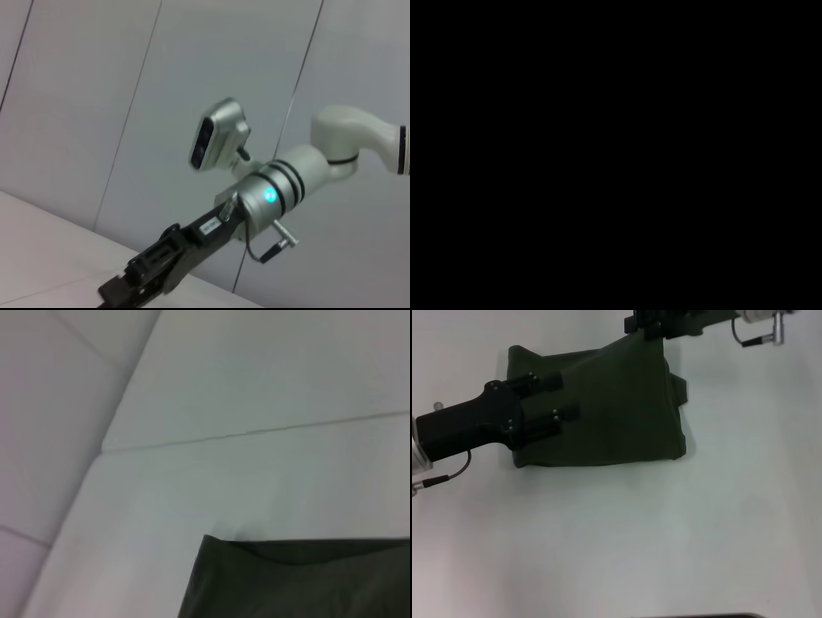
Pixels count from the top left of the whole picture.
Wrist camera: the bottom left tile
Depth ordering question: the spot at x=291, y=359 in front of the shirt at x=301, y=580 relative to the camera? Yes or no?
no
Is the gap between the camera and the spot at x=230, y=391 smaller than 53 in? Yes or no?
yes
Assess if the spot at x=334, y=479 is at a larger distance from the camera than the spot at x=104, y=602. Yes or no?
no
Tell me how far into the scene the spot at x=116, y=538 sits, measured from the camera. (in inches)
23.3 in
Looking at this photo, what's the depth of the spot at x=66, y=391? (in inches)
30.7 in
